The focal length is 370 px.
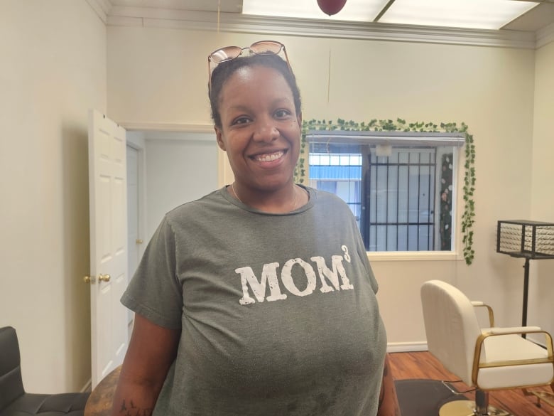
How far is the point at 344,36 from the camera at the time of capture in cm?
290

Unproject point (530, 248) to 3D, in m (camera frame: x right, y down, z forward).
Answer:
(1.92, 0.31, 2.82)

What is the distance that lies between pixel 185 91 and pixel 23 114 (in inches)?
49.9

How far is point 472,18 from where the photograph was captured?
2.82 metres

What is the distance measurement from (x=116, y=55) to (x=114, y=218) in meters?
1.20

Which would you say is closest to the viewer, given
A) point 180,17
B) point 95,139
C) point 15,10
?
point 15,10

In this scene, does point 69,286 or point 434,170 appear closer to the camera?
point 69,286

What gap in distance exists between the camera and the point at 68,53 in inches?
84.3

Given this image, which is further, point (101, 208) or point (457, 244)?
point (457, 244)

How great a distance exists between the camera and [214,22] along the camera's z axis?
8.84ft

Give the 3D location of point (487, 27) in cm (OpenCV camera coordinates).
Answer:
(168, -144, 298)

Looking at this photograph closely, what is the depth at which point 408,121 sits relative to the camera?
3037 mm

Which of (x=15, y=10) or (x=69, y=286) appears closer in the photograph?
(x=15, y=10)

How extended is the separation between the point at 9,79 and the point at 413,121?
8.78 feet

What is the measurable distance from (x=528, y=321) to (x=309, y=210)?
11.2 feet

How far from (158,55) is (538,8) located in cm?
274

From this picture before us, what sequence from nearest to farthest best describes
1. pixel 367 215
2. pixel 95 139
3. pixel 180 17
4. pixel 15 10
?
pixel 15 10 < pixel 95 139 < pixel 180 17 < pixel 367 215

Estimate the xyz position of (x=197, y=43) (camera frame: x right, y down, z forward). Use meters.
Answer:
(-0.59, -1.21, 2.74)

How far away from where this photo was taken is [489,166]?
10.3 ft

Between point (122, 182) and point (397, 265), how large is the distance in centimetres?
225

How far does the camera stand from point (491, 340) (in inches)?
87.5

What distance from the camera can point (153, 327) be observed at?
602mm

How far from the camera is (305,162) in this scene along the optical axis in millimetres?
2891
